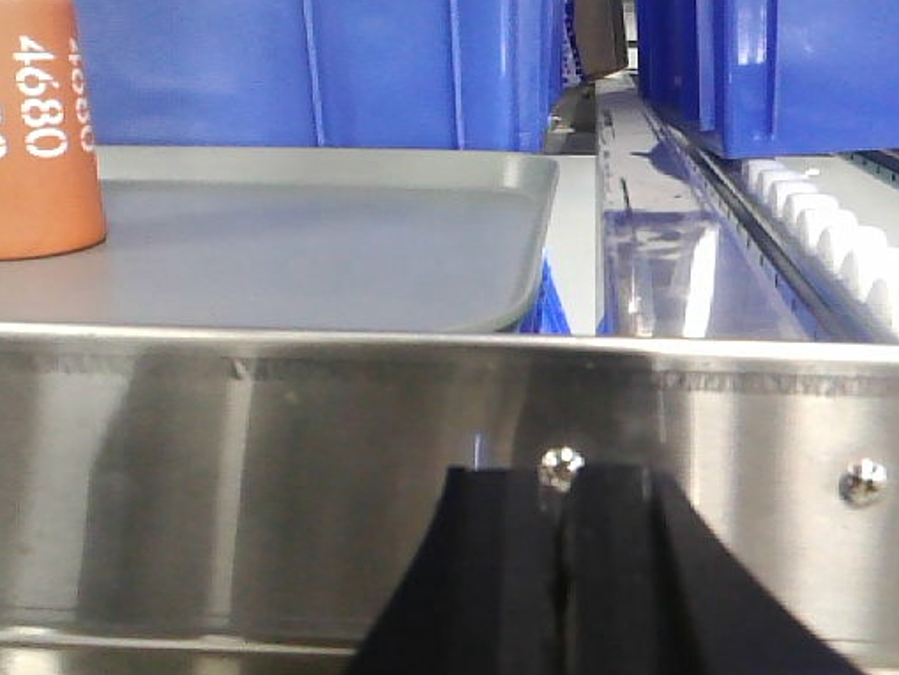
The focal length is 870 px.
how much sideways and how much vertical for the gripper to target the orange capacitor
15.4 cm to the left; 2.2 cm up
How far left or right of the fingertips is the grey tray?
7.4 cm to the left
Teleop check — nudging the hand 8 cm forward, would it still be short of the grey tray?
yes
